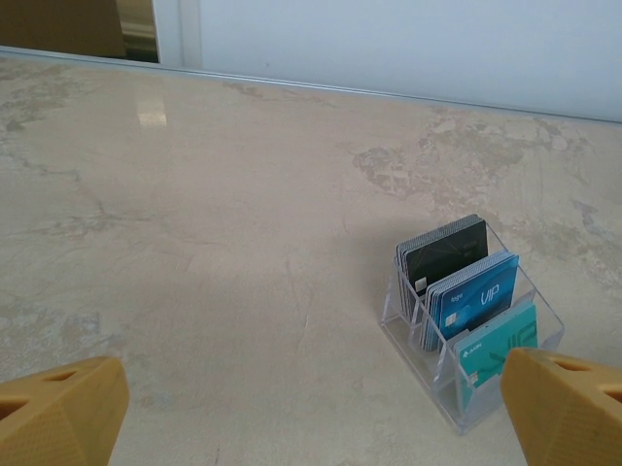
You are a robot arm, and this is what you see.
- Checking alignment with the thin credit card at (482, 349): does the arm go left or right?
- right
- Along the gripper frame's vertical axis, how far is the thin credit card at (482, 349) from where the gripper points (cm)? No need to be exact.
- down by 12 centimetres
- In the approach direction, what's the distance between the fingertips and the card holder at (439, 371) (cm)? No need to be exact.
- 12 centimetres
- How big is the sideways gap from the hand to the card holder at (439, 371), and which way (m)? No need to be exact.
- right by 0.09 metres
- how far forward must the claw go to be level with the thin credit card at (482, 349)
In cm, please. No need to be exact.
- 13 centimetres
